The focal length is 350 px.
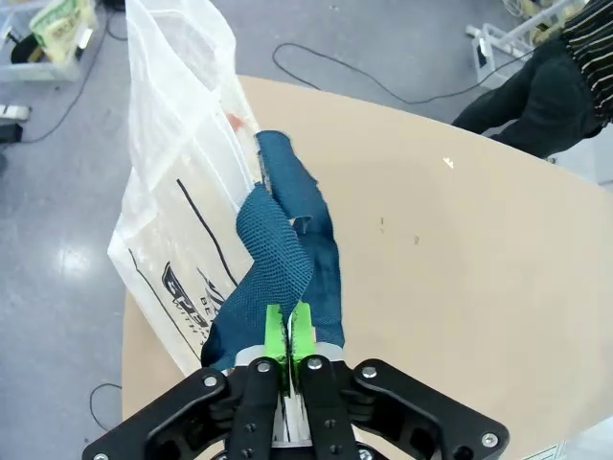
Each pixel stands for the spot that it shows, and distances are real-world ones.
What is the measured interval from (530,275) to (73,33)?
68.57 inches

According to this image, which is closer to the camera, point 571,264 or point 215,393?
point 215,393

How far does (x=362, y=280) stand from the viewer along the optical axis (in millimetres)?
450

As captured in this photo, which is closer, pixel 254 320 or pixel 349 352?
pixel 254 320

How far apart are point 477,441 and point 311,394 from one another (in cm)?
4.8

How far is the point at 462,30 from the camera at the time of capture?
65.22 inches

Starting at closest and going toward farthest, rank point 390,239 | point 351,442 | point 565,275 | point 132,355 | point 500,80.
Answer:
point 351,442 → point 132,355 → point 390,239 → point 565,275 → point 500,80

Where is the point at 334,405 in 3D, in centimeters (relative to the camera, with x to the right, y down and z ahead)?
(0.8, 4.6, 8.6)

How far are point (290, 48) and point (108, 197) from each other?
1.011 metres

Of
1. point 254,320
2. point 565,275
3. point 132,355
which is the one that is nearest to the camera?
point 254,320

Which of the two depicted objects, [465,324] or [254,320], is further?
[465,324]

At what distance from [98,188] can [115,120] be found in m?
0.297

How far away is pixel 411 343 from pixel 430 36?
1752mm

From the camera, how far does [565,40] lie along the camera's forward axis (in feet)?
2.248

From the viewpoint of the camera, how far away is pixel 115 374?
1175 millimetres

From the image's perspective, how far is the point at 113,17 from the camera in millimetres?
1271

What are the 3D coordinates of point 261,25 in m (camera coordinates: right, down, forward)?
(-0.203, -0.967, 1.395)

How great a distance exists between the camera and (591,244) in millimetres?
564

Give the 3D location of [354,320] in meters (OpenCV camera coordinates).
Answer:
(0.064, 0.112, 0.442)

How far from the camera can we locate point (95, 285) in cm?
119.4

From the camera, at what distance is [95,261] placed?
120.2cm

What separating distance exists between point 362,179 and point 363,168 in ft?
0.055

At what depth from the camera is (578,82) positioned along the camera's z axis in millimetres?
681
